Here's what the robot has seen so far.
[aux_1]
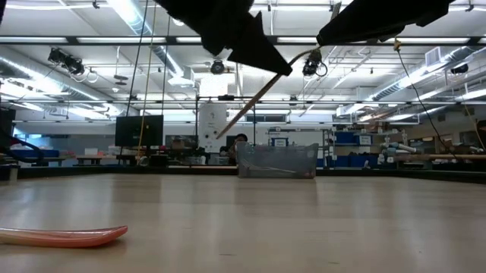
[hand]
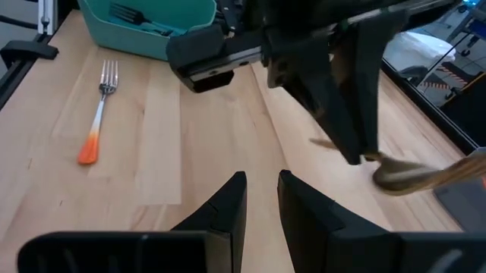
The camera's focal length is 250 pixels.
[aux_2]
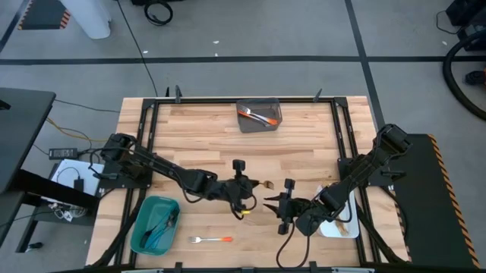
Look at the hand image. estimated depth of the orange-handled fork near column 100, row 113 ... 301 mm
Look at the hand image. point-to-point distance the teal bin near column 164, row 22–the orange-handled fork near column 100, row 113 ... 264 mm
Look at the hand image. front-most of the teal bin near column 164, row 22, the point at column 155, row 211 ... the point at column 155, row 211
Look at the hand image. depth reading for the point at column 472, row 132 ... 1915 mm
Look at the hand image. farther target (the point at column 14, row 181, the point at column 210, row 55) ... the point at column 14, row 181
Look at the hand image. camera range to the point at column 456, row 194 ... 337 mm
